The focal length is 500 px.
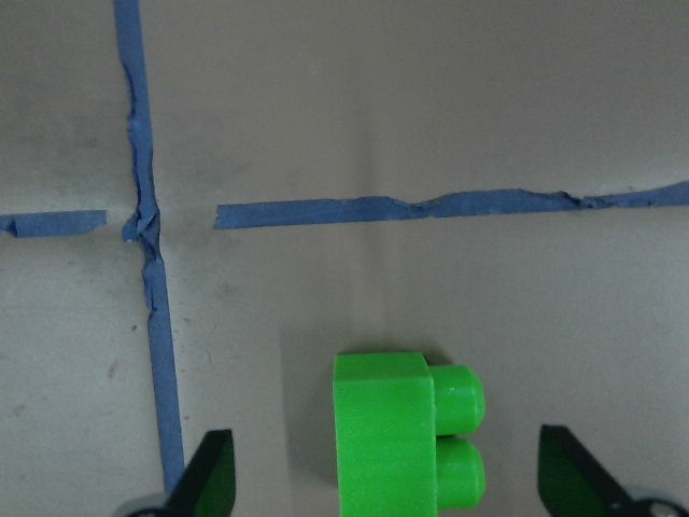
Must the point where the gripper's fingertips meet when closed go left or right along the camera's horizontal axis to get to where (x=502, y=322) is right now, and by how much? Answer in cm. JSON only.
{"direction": "right", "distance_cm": 5.4}

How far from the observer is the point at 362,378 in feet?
0.614

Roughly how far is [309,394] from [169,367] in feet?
0.202

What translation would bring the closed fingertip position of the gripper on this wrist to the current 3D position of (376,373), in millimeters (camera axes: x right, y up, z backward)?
(0, 14, -31)

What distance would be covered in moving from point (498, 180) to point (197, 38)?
13.3 cm

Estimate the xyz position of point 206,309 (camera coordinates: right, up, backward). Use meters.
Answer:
(-0.060, -0.022, -0.213)

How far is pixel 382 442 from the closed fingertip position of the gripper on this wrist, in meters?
0.028

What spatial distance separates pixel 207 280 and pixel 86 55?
10.2 cm

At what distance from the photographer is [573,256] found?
209mm

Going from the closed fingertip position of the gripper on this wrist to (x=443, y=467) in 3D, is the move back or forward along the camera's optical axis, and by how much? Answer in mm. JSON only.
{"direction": "forward", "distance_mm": 35}

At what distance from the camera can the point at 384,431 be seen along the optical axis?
0.609 feet

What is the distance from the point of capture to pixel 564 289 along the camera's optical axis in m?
0.211

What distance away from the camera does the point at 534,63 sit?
198 mm

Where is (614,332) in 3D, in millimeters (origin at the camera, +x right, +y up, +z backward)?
(114, -31, -213)

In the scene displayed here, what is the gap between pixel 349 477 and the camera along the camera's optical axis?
0.188 metres

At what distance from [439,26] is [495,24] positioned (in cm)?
2.2

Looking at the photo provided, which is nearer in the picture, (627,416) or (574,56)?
(574,56)

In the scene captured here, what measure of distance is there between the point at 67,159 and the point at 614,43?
0.738 ft

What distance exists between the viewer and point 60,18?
0.648 ft

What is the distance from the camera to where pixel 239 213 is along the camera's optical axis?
0.681 feet

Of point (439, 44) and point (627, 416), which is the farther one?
point (627, 416)

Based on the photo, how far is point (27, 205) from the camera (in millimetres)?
208

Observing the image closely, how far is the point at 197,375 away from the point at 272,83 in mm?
127

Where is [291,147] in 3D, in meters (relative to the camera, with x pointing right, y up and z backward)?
(-0.023, 0.045, -0.204)
